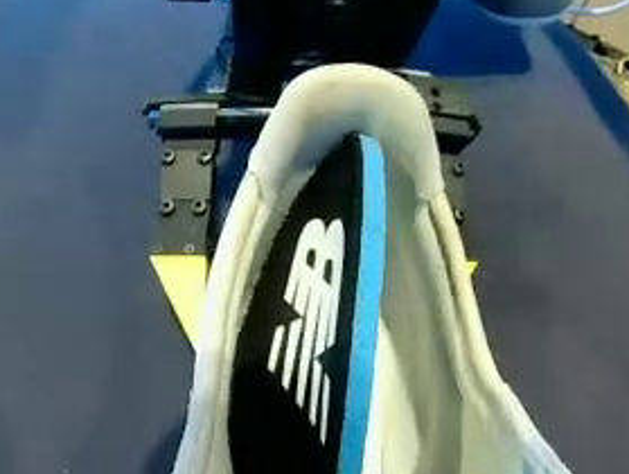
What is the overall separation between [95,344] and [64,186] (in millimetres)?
96

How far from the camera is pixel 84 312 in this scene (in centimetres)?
19.5

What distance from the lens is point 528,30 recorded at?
423mm

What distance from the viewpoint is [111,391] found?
0.177 metres

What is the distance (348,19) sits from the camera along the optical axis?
0.151 meters

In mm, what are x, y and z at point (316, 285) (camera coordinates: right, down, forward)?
(0, 11, 107)

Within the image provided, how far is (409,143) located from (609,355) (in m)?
0.191

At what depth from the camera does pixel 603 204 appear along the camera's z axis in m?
0.291

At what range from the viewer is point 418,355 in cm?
13.0

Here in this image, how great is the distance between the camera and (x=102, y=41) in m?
0.311

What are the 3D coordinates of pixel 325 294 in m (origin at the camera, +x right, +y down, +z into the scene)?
(0.002, 0.013, 0.104)

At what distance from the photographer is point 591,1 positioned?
194.2cm

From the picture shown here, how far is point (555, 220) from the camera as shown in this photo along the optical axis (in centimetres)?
27.1

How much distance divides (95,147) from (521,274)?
0.247 m

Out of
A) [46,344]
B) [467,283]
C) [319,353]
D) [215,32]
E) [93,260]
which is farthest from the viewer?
[215,32]

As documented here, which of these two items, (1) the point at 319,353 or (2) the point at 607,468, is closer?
(1) the point at 319,353

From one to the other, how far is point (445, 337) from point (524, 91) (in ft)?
0.993

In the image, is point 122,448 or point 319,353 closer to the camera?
point 319,353

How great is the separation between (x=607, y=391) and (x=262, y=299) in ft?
0.657

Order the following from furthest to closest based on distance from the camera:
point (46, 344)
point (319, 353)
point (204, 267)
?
point (46, 344), point (204, 267), point (319, 353)

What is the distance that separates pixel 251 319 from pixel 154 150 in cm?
16.6

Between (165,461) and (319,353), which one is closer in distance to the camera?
(319,353)

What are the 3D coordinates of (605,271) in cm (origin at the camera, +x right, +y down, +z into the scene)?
(17.8, 1.3, 25.6)
